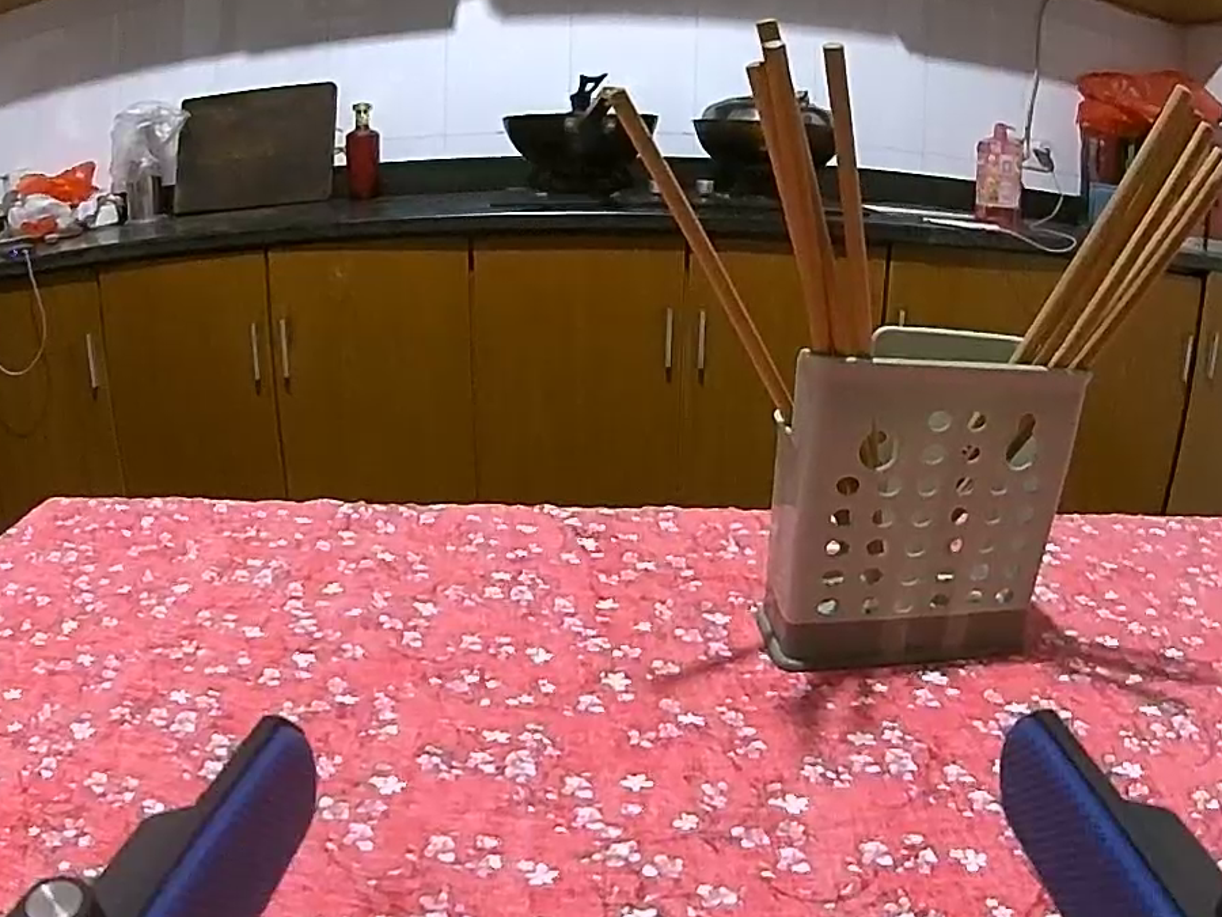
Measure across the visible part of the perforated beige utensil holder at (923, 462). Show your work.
Actual size ~ 15.6 cm
Edges: (904, 662), (942, 330)
Size in pixels = sqrt((942 - 904)**2 + (662 - 330)**2) = 334 px
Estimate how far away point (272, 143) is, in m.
1.703
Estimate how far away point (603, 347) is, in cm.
147.0
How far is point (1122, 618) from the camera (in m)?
0.411
